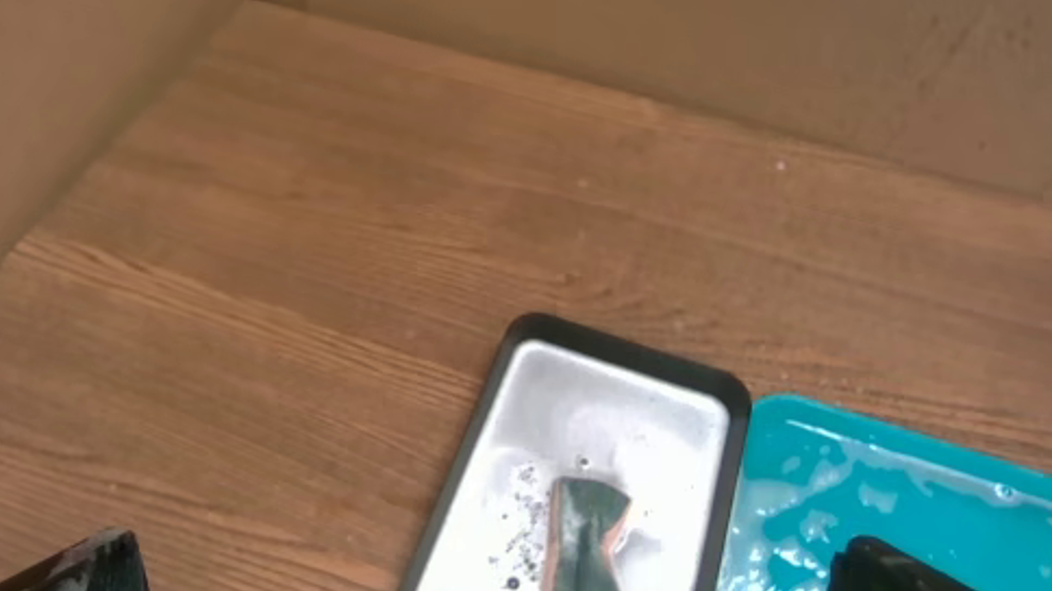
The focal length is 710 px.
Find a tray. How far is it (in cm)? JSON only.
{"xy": [605, 411], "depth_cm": 53.6}
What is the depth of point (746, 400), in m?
0.518
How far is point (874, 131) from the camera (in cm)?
68.3
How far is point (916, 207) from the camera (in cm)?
66.6
